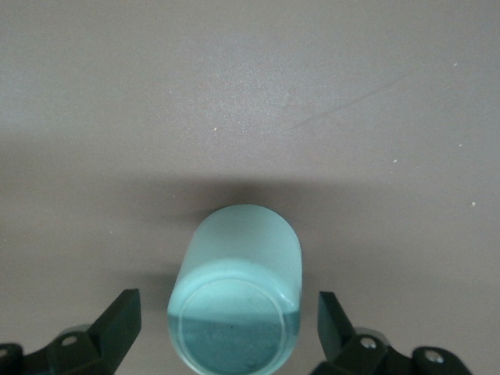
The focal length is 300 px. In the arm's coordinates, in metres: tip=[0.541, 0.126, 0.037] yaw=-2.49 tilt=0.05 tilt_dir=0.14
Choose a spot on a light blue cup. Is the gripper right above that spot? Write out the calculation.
Light blue cup: at (235, 302)
Going straight down, the gripper lands at: (232, 298)
Offset right in the image: about 0.005 m
Offset up in the image: about 0.018 m
Image right, in the arm's axes = (cos(yaw), sin(yaw)) = (cos(-2.49), sin(-2.49)) = (-0.795, -0.606)
Image up, in the arm's axes = (-sin(yaw), cos(yaw)) = (0.606, -0.795)
Move = offset right * image right + offset up * image up = 0.005 * (-0.795, -0.606) + 0.018 * (0.606, -0.795) = (0.007, -0.017) m
Target = tip + move = (0.541, 0.126) + (0.007, -0.017) = (0.548, 0.109) m
Length of the move = sqrt(0.007^2 + (-0.017)^2) = 0.018 m
Lined up (within 0.02 m)? 0.018 < 0.02, so yes
